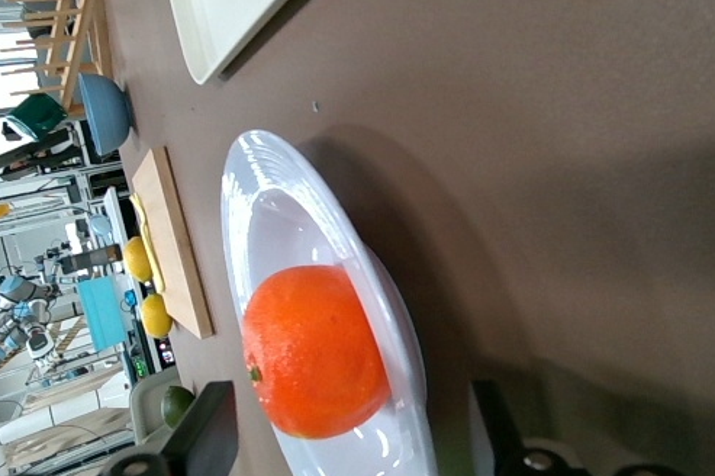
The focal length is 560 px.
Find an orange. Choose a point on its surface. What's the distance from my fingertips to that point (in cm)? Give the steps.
Where the fingertips would meet: at (352, 401), depth ≈ 16.4 cm
Orange: at (313, 360), depth ≈ 21.7 cm
Forward = object depth - fingertip depth = 21.7 - 16.4 = 5.3 cm
Right of the fingertips ≈ -1.8 cm
Down from the fingertips ≈ 0.4 cm
Distance = sqrt(forward^2 + right^2 + down^2) = sqrt(5.3^2 + (-1.8)^2 + 0.4^2) = 5.6 cm
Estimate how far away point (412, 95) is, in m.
0.198
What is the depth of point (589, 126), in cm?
13.6
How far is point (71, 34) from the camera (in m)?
1.015
